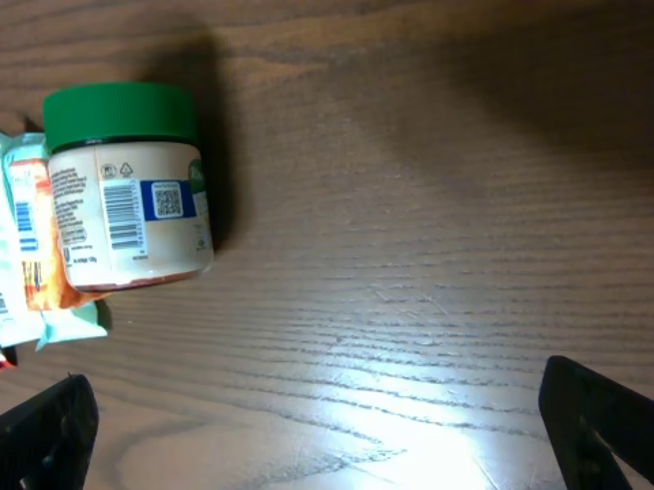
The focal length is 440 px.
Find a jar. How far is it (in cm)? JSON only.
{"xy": [127, 177], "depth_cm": 18.0}
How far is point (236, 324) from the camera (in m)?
0.236
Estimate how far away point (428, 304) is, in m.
0.198
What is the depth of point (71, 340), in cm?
28.3
